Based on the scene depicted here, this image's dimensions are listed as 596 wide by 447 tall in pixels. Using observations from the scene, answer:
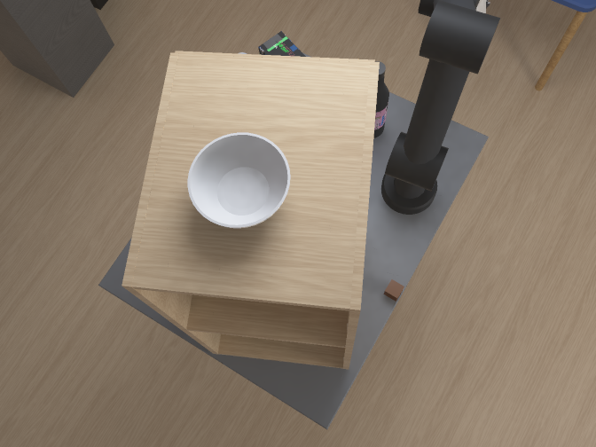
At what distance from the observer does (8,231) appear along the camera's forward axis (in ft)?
7.208

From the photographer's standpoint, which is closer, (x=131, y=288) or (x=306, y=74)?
(x=131, y=288)

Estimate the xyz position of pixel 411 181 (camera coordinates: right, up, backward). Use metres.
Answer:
(0.217, 0.081, -1.180)

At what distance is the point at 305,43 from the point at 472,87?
661 millimetres

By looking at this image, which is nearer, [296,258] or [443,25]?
[296,258]

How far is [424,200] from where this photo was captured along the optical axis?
1.283m

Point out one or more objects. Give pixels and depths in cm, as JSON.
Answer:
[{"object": "bowl", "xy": [239, 180], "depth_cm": 72.8}, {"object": "cube", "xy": [394, 290], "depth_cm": 122.9}]

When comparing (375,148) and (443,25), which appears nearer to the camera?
(443,25)

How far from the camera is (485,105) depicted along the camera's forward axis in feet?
7.415

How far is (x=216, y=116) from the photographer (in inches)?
30.11

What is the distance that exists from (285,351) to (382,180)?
416 millimetres

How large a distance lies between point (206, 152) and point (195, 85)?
0.405 feet

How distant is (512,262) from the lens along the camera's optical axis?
2056 millimetres

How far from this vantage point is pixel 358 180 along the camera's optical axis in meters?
0.724

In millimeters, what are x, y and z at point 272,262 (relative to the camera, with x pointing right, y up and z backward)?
(-29, -45, -695)

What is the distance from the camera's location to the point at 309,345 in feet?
3.994

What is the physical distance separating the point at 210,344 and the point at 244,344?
9.9 centimetres

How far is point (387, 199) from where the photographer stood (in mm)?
1299
